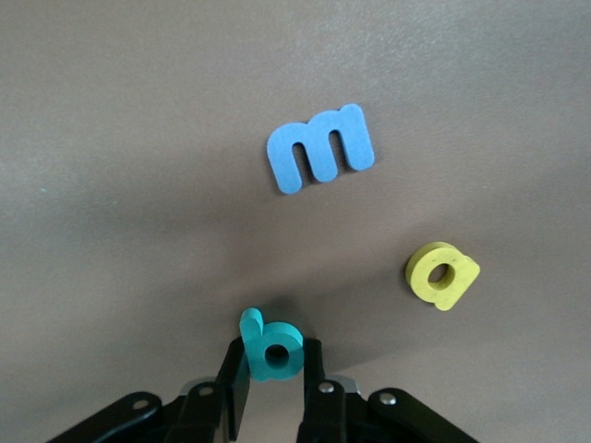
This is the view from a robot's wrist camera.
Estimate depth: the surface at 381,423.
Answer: 10.3 cm
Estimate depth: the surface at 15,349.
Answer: 15.1 cm
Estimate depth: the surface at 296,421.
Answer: 16.7 cm
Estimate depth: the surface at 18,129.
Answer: 12.8 cm
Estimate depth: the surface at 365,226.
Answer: 14.3 cm
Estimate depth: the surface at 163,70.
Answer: 12.4 cm
